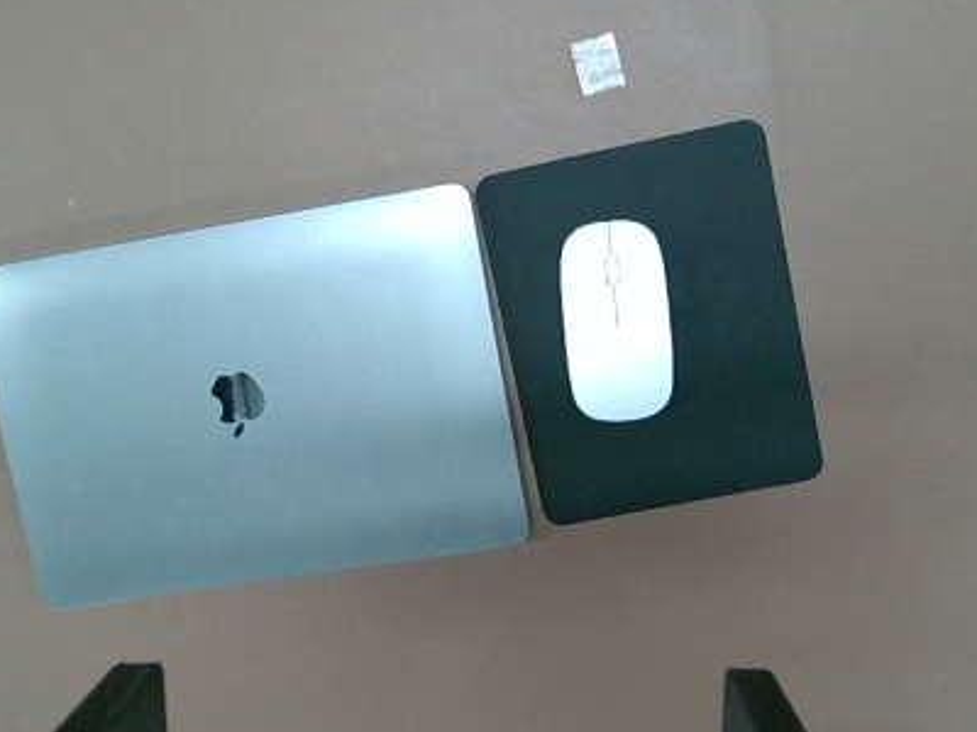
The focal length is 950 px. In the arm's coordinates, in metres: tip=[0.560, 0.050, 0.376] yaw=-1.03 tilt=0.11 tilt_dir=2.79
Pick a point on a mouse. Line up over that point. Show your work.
Mouse: at (609, 262)
Going straight down, the gripper lands at: (546, 335)
Error right in the image ≈ 0.036 m
Error up in the image ≈ 0.042 m
Image right, in the arm's axes = (cos(yaw), sin(yaw)) = (cos(-1.03), sin(-1.03)) = (0.515, -0.857)
Image up, in the arm's axes = (-sin(yaw), cos(yaw)) = (0.857, 0.515)
Move = error right × image right + error up × image up = 0.036 × (0.515, -0.857) + 0.042 × (0.857, 0.515) = (0.055, -0.009) m
New position = tip + move = (0.560, 0.050) + (0.055, -0.009) = (0.615, 0.041) m
Length of the move = √(0.055² + (-0.009)²) = 0.056 m
Lined up before the move (within 0.02 m)? 0.056 ≥ 0.02, so no
